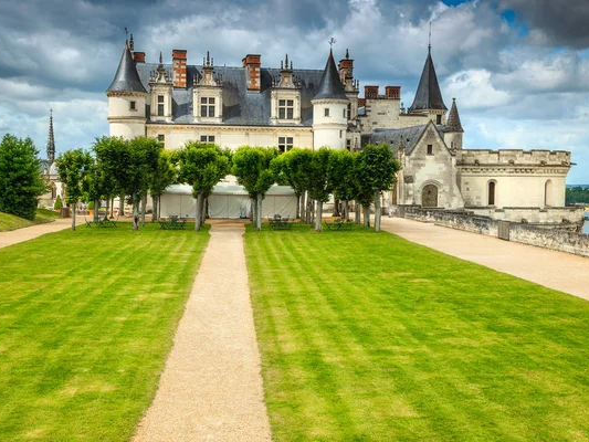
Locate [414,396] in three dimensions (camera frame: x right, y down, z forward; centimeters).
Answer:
(171, 248, 908)

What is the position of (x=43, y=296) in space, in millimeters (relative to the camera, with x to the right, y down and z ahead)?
(-6122, 1847, 15683)

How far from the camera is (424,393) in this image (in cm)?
918

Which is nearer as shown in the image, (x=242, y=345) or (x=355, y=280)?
(x=242, y=345)

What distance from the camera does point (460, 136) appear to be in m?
56.7

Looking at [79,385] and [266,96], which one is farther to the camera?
[266,96]

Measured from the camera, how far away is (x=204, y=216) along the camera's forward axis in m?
43.2

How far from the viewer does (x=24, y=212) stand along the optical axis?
39.5 metres

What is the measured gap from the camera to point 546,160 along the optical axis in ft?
194

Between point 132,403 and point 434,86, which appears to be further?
point 434,86

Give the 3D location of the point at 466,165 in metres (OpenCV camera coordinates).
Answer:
(15.40, -4.98, 57.21)

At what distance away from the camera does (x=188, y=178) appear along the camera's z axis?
113ft

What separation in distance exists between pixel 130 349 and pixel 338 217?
34.7 metres

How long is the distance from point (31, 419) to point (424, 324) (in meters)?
7.94

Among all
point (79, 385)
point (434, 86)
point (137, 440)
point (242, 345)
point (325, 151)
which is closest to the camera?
point (137, 440)

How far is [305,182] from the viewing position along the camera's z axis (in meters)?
34.2

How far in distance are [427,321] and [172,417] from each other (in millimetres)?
6913

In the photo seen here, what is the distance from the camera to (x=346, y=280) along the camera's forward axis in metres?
18.8

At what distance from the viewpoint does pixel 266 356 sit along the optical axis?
36.0ft

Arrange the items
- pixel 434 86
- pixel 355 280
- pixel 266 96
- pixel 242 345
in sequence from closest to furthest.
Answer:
pixel 242 345 → pixel 355 280 → pixel 266 96 → pixel 434 86

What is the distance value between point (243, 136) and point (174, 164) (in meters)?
15.2

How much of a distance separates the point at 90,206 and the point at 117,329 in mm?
43471

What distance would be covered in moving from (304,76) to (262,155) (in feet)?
74.7
